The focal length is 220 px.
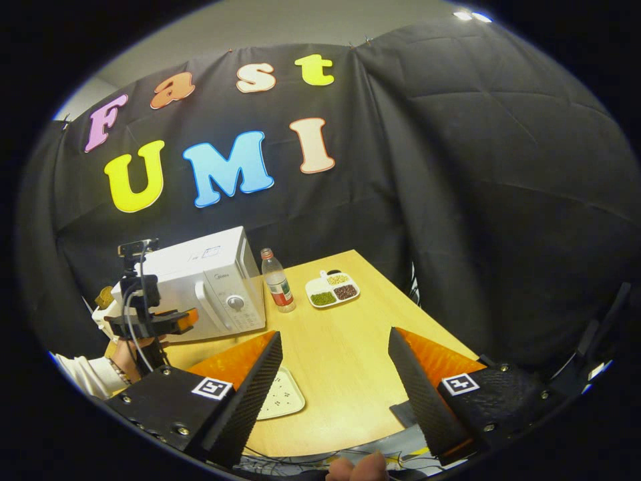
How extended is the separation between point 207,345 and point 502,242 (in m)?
0.950

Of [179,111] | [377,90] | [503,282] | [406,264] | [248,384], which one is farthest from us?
[406,264]

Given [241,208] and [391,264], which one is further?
[391,264]

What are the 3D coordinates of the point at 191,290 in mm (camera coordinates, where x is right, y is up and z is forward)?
(-314, -135, 433)

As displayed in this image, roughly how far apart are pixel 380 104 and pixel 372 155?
28.7 cm

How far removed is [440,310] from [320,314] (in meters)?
0.559

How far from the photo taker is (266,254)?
53.3cm

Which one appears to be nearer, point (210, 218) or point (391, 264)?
point (210, 218)

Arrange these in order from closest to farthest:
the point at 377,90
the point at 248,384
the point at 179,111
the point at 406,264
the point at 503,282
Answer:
1. the point at 248,384
2. the point at 503,282
3. the point at 179,111
4. the point at 377,90
5. the point at 406,264

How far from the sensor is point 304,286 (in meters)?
0.702

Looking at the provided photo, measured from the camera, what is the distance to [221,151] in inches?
28.07

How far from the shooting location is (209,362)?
8.9 cm

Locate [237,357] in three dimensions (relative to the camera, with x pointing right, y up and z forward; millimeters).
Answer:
(-50, -77, 100)

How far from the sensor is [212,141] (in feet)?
2.262

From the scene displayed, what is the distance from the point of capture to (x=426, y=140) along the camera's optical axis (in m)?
0.612

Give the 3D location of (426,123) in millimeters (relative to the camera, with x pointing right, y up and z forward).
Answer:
(367, 472, 575)

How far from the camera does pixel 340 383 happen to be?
1.116 ft

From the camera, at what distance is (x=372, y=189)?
0.905m

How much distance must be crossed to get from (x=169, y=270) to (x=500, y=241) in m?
0.952

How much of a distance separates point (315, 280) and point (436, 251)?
1.537 ft

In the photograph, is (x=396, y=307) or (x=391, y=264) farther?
(x=391, y=264)

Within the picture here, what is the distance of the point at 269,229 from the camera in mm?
854

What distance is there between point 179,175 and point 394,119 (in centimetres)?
91.0
